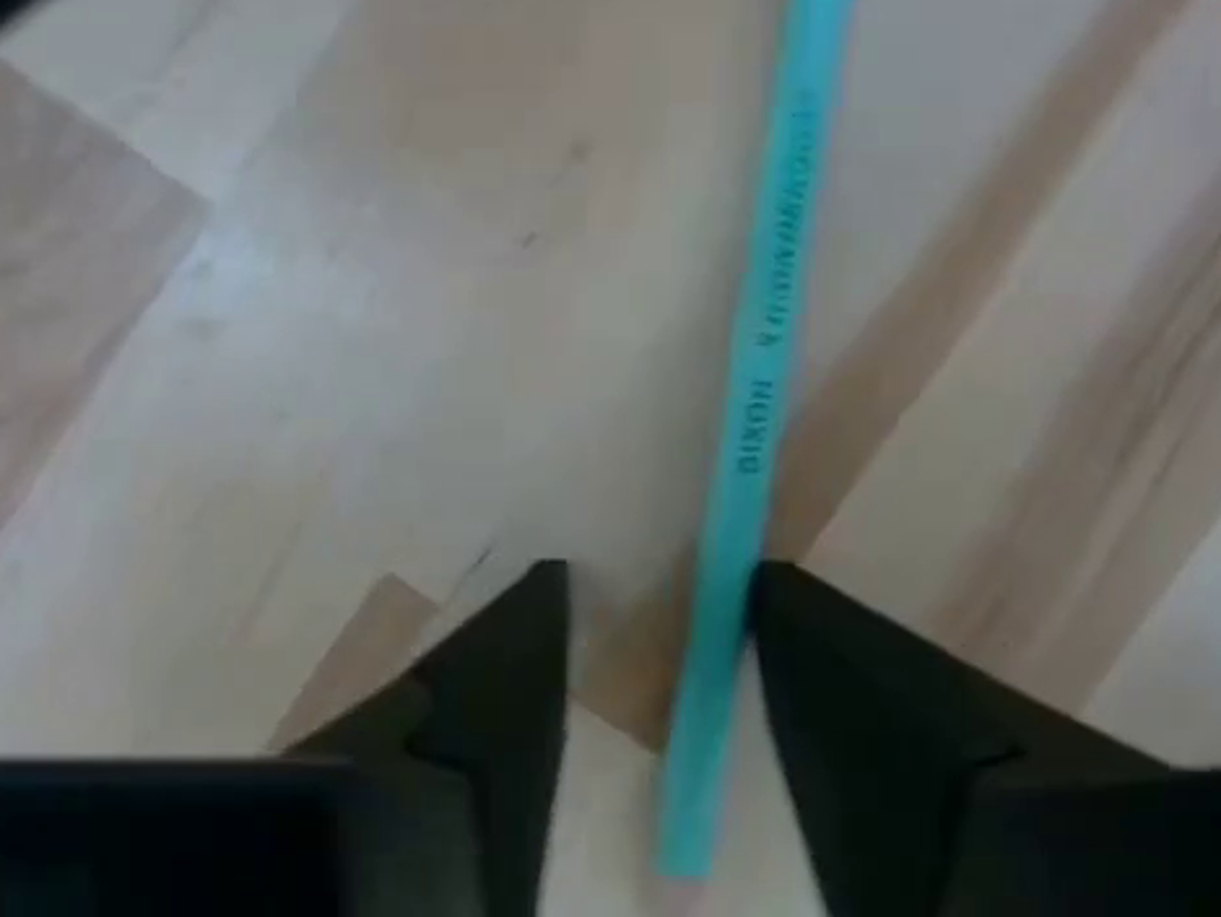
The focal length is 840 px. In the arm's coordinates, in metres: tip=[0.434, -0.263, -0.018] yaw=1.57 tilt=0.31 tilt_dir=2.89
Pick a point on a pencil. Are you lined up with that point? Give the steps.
Pencil: at (757, 427)
Where the gripper would land: (670, 604)
Gap right in the picture ≈ 0.008 m
Gap up in the picture ≈ 0.023 m
Picture right, in the arm's axes = (cos(yaw), sin(yaw)) = (cos(1.57), sin(1.57)) = (0.001, 1.000)
Picture up, in the arm's axes = (-sin(yaw), cos(yaw)) = (-1.000, 0.001)
Move = gap right × picture right + gap up × picture up = 0.008 × (0.001, 1.000) + 0.023 × (-1.000, 0.001) = (-0.023, 0.008) m
Target = tip + move = (0.434, -0.263) + (-0.023, 0.008) = (0.411, -0.255) m
Distance to move = √((-0.023)² + 0.008²) = 0.024 m
Lined up (within 0.02 m)? 0.024 ≥ 0.02, so no
